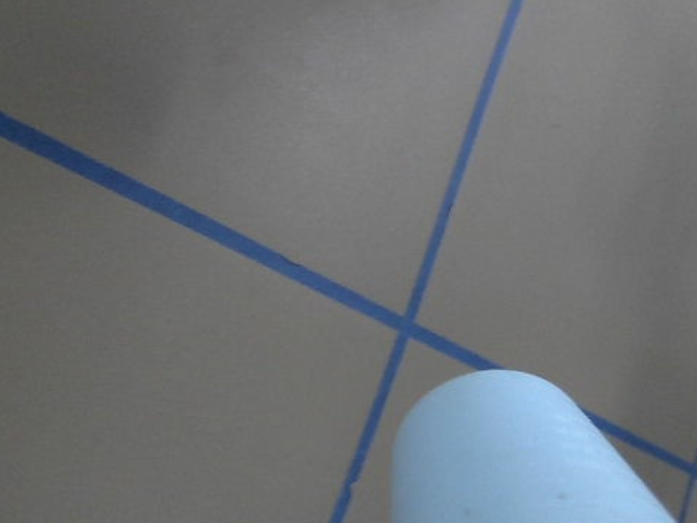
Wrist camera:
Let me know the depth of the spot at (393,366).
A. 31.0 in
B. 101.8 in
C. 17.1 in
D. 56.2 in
C

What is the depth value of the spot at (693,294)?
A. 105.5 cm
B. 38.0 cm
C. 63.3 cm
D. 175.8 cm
C

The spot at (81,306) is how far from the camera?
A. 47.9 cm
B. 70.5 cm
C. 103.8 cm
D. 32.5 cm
D

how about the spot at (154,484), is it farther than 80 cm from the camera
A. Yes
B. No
B

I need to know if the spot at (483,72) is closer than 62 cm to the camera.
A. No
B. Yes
B

